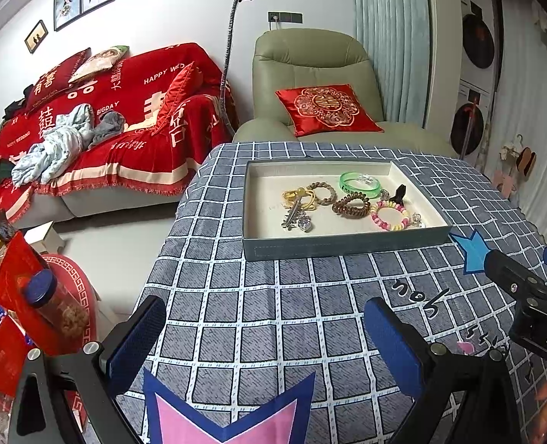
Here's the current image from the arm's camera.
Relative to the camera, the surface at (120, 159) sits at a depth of 90.7 cm.
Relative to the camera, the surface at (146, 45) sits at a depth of 122.4 cm.
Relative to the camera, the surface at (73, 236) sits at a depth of 113.2 cm.
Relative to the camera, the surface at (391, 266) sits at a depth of 26.0 cm.
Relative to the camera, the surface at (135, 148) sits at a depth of 92.6 cm.
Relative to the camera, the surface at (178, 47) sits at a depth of 116.8 cm.
